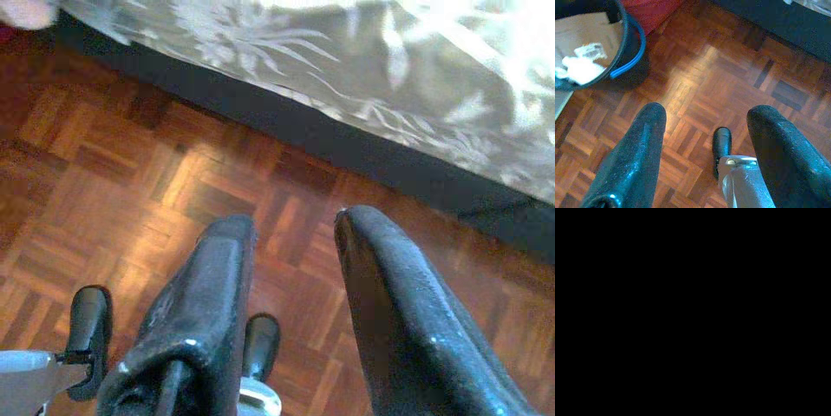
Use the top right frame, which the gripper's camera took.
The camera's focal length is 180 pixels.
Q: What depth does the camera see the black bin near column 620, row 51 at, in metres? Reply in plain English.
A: From the viewpoint of this photo, the black bin near column 620, row 51 is 0.408 m away.
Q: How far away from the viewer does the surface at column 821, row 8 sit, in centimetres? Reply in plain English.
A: The estimated depth of the surface at column 821, row 8 from the camera is 44.9 cm.
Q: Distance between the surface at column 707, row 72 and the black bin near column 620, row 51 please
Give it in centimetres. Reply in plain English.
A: Going straight from the surface at column 707, row 72 to the black bin near column 620, row 51 covers 35.9 cm.
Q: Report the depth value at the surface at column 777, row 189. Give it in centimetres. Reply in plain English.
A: The camera sees the surface at column 777, row 189 at a depth of 7.1 cm.
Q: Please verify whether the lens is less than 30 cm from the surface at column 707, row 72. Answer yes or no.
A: no
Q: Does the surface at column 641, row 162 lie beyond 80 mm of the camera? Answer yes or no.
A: no
